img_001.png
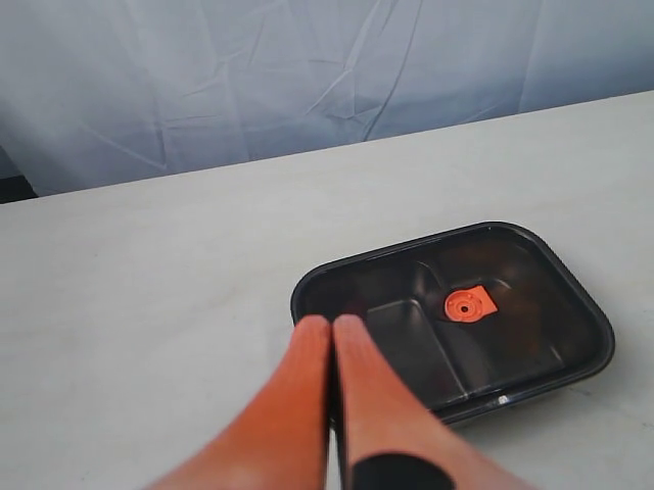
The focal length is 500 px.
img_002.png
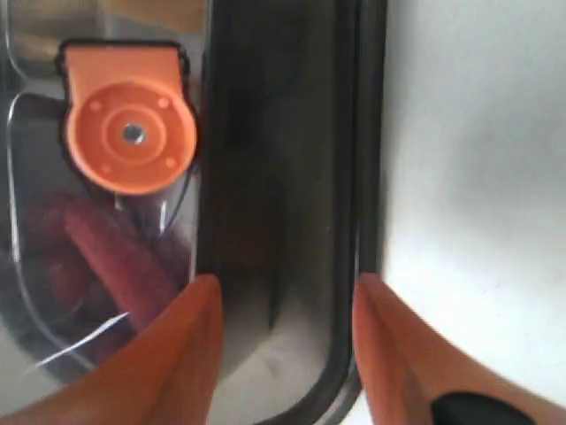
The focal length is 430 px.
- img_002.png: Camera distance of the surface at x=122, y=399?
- About 64 millimeters from the camera.
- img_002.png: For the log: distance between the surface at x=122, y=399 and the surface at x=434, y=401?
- Around 45 millimeters, point to point.
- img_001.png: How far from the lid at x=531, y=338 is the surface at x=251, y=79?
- Close to 443 millimeters.
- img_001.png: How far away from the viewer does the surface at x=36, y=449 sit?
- Around 401 millimeters.
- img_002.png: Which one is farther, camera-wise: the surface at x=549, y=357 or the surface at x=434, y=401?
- It's the surface at x=549, y=357.
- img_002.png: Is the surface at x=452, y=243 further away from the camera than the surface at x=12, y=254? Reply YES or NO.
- NO
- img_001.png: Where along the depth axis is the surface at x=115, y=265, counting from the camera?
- Estimated at 532 millimeters.
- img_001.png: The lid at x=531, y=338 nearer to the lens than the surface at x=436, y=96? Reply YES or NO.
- YES
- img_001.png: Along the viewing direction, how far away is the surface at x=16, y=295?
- 511 millimeters, roughly.
